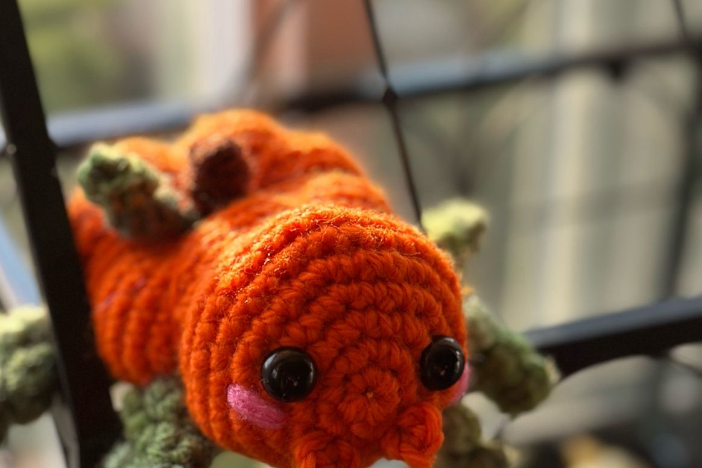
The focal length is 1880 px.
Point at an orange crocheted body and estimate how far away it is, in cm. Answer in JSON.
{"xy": [280, 298], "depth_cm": 26.9}
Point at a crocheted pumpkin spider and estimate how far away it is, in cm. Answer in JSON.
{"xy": [239, 342], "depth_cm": 27.0}
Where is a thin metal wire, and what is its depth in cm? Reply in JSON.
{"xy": [382, 69], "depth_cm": 34.3}
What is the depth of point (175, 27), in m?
0.567
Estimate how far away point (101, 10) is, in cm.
55.1
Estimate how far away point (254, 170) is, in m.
0.309
